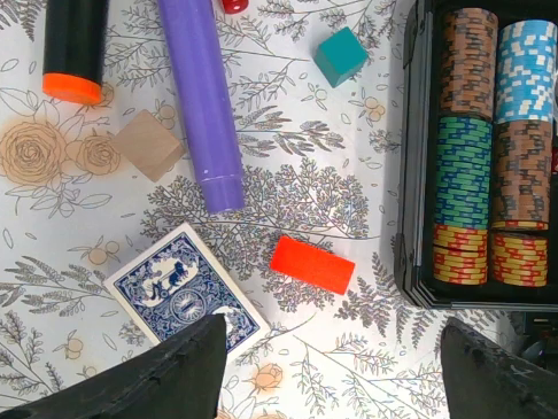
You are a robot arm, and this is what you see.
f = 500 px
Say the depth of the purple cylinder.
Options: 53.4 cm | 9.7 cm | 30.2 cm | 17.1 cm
30.2 cm
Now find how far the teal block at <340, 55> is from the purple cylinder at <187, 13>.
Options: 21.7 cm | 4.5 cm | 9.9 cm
9.9 cm
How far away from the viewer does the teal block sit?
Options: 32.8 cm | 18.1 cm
32.8 cm
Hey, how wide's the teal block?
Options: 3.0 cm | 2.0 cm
3.0 cm
